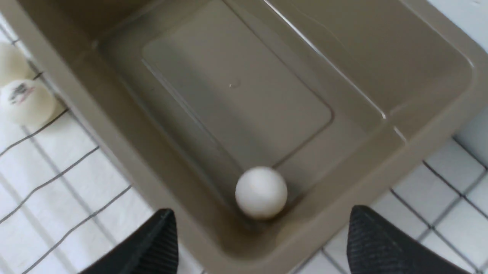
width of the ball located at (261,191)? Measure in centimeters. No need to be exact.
4 cm
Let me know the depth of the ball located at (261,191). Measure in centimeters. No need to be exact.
25 cm
